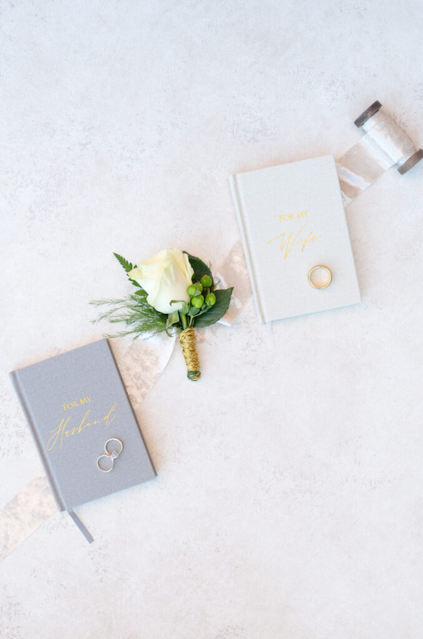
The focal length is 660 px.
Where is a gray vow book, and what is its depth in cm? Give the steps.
Pixel: (83, 425)
Opposite edges: (60, 354), (90, 538)
Size in the image = sqrt((90 - 60)^2 + (538 - 354)^2) = 186 px
Real size: about 17.1 cm
Distance from the camera = focal length * real size / size in the image = 660 * 17.1 / 186 = 60.7 cm
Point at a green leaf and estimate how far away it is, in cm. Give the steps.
Pixel: (215, 309)
Opposite edges: (199, 327), (233, 286)
Size in the image = sqrt((233 - 199)^2 + (327 - 286)^2) = 53 px
Real size: about 4.8 cm
Distance from the camera = focal length * real size / size in the image = 660 * 4.8 / 53 = 59.8 cm
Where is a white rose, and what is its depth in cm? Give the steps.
Pixel: (165, 279)
Opposite edges: (161, 312), (168, 248)
Size in the image = sqrt((168 - 161)^2 + (312 - 248)^2) = 64 px
Real size: about 5.4 cm
Distance from the camera = focal length * real size / size in the image = 660 * 5.4 / 64 = 55.7 cm
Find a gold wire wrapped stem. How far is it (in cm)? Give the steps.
Pixel: (190, 352)
Opposite edges: (186, 328), (194, 380)
Size in the image = sqrt((194 - 186)^2 + (380 - 328)^2) = 53 px
Real size: about 4.8 cm
Distance from the camera = focal length * real size / size in the image = 660 * 4.8 / 53 = 59.8 cm
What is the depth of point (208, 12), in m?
0.620
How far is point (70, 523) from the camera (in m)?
0.622
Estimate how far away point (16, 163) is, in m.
0.617
